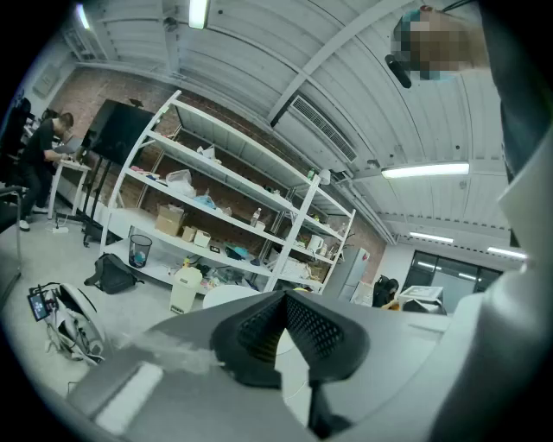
What depth would a depth sensor at the camera report for pixel (294, 257)? Answer in a sentence.
Along the camera's viewing axis, pixel (294, 257) is 2.27 meters out.
How far away does pixel (282, 138) sit from the point where this was shot? Answer in a sentence.
Pixel (282, 138) sits 1.84 meters from the camera.
Camera-to-pixel (252, 110) range? Answer in a sentence.
Pixel (252, 110) sits 1.62 meters from the camera.
Depth ordering question: pixel (397, 262) in front of pixel (171, 258) relative to the camera?
no
Pixel (189, 202) closer than 2 meters to the lens?
yes
